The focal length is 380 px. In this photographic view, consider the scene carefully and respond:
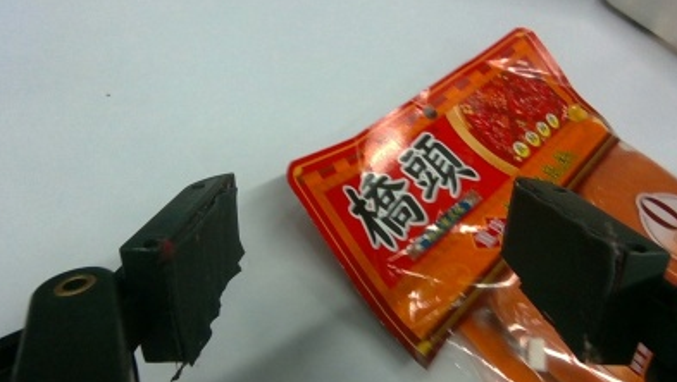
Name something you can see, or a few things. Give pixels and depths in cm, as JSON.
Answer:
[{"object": "red snack packet", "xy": [455, 178], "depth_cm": 16.9}]

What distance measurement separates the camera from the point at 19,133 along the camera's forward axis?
0.163 m

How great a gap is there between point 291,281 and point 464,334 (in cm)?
6.7

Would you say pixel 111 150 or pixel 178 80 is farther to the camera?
pixel 178 80

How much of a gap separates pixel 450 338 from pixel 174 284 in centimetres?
10.6

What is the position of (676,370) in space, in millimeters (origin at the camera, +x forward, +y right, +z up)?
(61, 55, -29)

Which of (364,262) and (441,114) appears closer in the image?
(364,262)

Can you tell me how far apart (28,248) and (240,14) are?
0.169 m

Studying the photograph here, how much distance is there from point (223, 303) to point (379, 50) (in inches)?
6.82

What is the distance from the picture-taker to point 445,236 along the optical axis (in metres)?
0.152

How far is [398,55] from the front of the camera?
232 millimetres

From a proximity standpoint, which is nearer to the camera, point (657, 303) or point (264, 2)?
point (657, 303)

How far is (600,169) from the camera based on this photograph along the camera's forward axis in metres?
0.179

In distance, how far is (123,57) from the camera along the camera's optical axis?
196 mm

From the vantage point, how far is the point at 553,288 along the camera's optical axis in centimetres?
8.1

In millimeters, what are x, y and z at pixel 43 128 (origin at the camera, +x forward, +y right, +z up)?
(166, -132, 28)

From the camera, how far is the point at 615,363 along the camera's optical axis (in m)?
0.070

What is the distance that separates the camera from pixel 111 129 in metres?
0.171
